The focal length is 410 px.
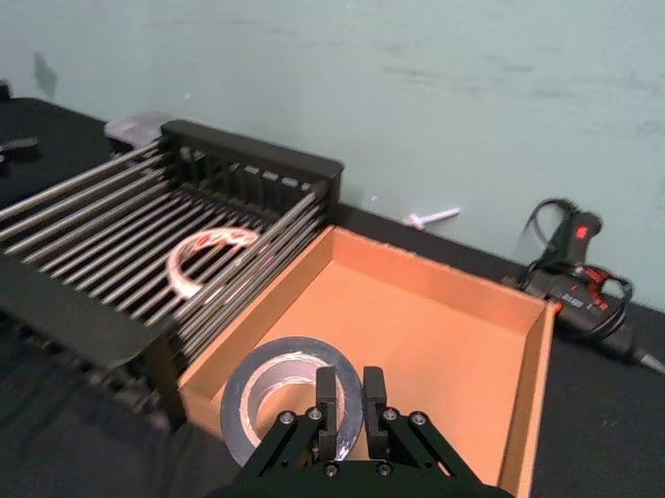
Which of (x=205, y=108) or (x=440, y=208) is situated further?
(x=205, y=108)

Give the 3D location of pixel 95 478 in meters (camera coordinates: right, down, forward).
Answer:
(-0.141, 0.132, 0.238)

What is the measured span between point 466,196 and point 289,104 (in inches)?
8.98

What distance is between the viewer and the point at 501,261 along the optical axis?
0.425 m

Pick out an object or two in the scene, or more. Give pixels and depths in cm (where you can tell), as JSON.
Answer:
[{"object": "brown box", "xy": [416, 333], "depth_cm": 34.0}, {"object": "silver tape", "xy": [273, 389]}]

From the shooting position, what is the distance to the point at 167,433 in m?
0.261

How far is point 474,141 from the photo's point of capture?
0.390 meters

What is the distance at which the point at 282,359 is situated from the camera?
19.0cm

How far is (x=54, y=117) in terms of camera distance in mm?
684

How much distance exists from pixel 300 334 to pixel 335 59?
282 mm

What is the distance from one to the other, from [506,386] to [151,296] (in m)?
0.297

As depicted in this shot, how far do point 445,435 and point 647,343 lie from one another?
208 millimetres

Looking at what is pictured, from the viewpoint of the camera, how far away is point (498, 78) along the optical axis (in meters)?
0.351

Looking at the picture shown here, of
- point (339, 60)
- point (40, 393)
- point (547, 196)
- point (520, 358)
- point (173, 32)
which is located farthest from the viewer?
point (173, 32)

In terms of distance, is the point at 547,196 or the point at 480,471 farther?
the point at 547,196

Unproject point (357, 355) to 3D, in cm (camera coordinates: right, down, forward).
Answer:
(1.8, 7.8, 31.9)

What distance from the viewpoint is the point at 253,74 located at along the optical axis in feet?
1.583

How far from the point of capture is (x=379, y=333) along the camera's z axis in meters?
0.338
